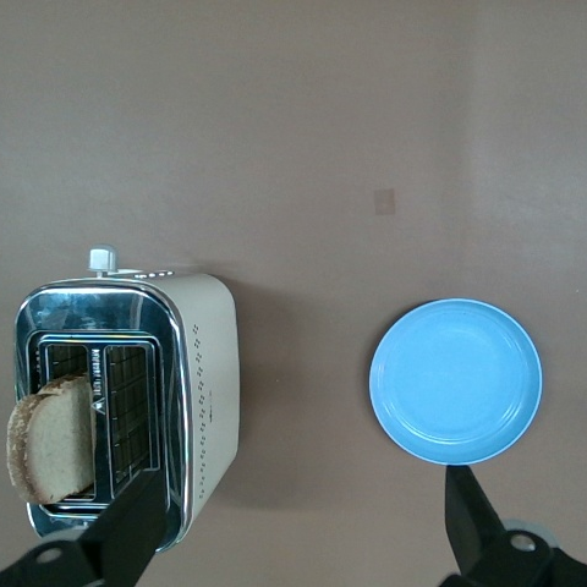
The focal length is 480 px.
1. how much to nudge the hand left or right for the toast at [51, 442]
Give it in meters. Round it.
0.23 to the left
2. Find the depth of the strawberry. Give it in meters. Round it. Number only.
not in this picture
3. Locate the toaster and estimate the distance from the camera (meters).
[127, 404], 0.44 m
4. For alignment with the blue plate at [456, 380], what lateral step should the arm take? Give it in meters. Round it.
0.15 to the right
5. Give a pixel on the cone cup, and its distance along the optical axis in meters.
not visible
